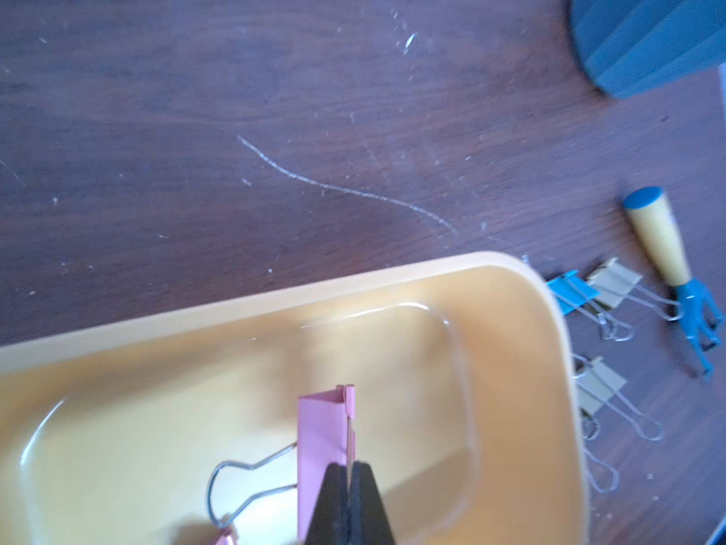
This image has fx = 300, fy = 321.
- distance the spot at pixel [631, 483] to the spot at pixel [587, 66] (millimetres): 348
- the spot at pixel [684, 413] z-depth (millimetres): 336
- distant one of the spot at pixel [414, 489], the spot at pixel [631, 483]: spot at pixel [631, 483]
